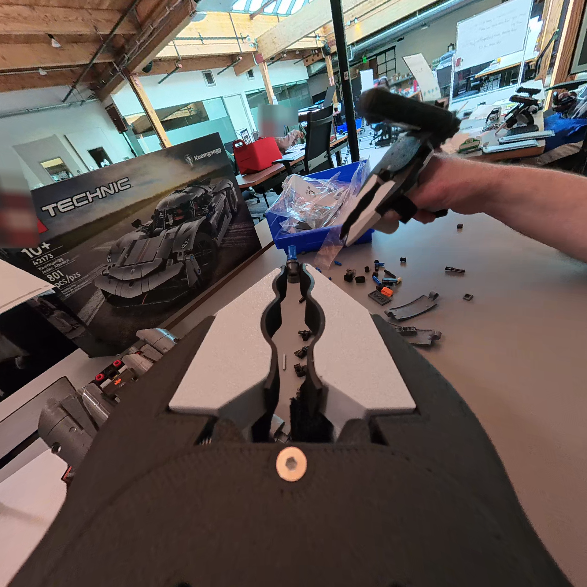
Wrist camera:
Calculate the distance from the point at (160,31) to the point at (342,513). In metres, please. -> approximately 7.093 metres
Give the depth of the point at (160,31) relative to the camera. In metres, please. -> approximately 4.557 metres
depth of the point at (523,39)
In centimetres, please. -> approximately 356.5 centimetres
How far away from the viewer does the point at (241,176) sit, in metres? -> approximately 2.701 metres
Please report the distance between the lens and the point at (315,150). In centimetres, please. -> approximately 226.1 centimetres
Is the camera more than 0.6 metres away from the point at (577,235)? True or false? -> false
